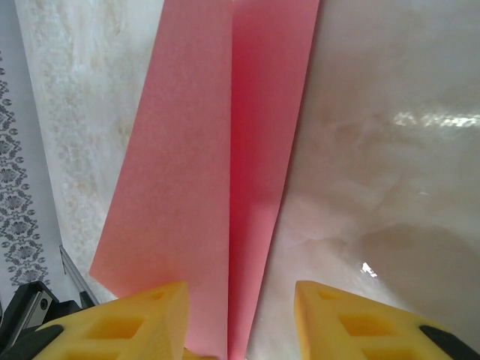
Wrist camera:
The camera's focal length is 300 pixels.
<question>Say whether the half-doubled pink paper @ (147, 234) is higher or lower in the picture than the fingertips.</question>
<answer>higher</answer>
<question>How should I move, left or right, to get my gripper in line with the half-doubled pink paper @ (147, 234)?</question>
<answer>left</answer>
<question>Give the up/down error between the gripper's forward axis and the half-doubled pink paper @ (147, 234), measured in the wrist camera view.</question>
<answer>up by 16 millimetres</answer>
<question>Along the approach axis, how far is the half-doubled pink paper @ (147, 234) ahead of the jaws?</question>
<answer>about 10 millimetres</answer>
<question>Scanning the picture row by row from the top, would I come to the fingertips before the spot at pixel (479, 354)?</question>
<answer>yes</answer>
